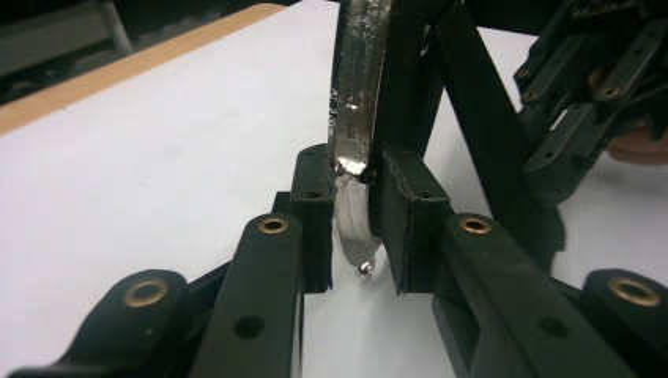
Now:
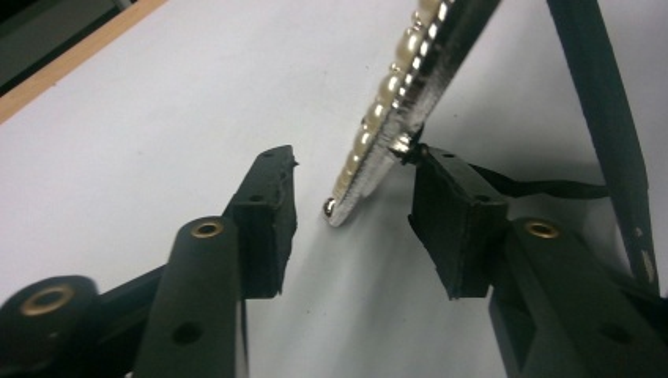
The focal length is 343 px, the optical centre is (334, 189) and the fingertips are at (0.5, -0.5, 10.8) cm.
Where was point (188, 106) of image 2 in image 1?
[192, 150]
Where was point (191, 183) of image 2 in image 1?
[191, 219]
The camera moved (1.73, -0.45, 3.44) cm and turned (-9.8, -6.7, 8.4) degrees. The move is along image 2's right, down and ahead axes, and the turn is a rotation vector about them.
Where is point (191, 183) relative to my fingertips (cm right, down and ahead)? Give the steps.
In image 1: (191, 219)
Lens distortion: small
Corrected for the turn = (191, 219) rotated by (9.8, 6.7, -8.4) degrees = (238, 177)
Shift in x = 238 − 191 = 47 px
Pixels from centre = 238 − 334 = -96 px
Depth = (focal length × move right − pixels from centre × move ahead) / shift = (343 × 1.73 − (-96) × 3.44) / 47 = (593.39 − (-330.24)) / 47 = 923.63 / 47 = 19.7 cm
Right of the camera = (x − centre x) × depth / focal length = (191 − 334) × 19.7 / 343 = -8.2 cm
Down from the camera = (y − centre y) × depth / focal length = (183 − 189) × 19.7 / 343 = -0.3 cm
Offset = (right, down, depth) − fingertips = (-8.2, -0.3, 19.7) − (0.5, -0.5, 10.8) = (-8.7, 0.2, 8.9) cm
Between the fingers? no
